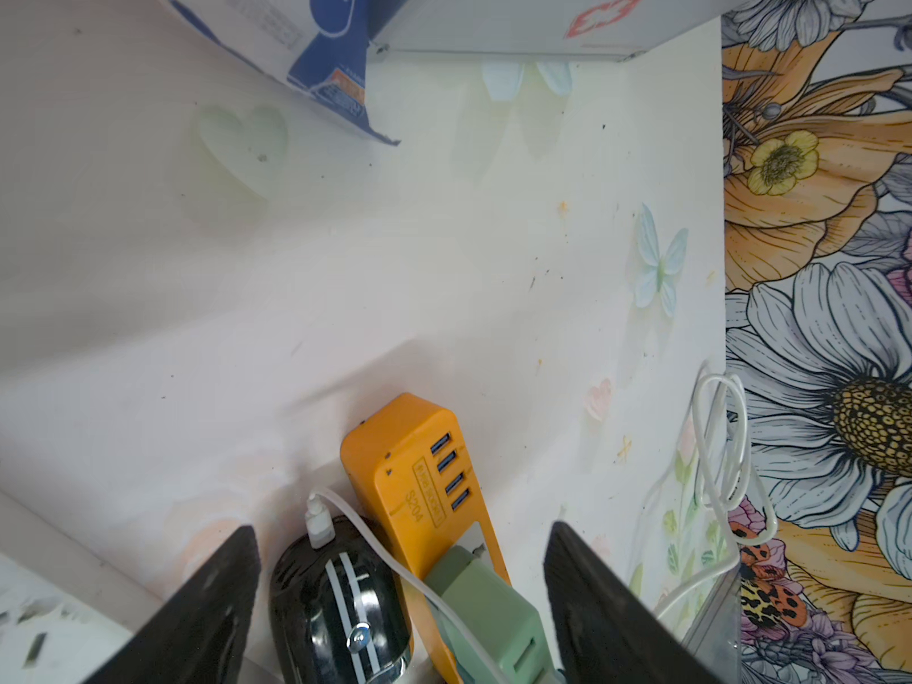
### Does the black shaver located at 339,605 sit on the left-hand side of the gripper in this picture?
yes

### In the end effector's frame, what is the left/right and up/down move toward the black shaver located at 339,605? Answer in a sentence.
To line the gripper up with the black shaver located at 339,605 in its own frame, it should move 0.027 m to the left and 0.076 m down.

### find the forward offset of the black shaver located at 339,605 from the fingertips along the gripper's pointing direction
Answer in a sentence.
Projected onto the approach axis, the distance from the fingertips to the black shaver located at 339,605 comes to 0.030 m.

